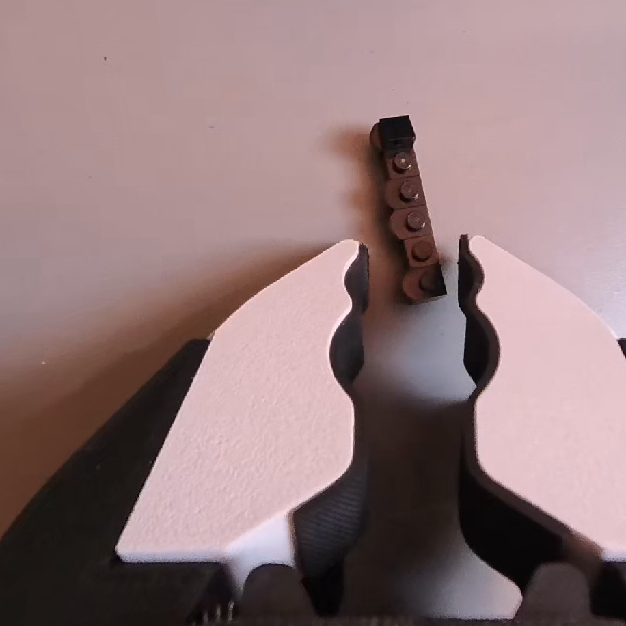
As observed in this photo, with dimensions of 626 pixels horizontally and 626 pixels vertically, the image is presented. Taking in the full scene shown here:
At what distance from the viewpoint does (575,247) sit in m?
0.145

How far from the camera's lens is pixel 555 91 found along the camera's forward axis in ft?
0.492

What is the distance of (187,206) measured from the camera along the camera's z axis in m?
0.151

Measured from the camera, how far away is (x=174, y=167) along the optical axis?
6.01 inches

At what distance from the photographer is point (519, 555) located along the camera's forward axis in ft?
0.226

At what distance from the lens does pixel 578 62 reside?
15.1 centimetres

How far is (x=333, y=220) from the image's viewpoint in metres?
0.149

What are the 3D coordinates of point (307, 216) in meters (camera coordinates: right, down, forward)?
(0.000, -0.027, 0.150)

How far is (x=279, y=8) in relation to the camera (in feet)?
0.513

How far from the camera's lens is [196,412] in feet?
0.283

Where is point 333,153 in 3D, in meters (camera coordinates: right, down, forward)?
(0.007, -0.045, 0.151)
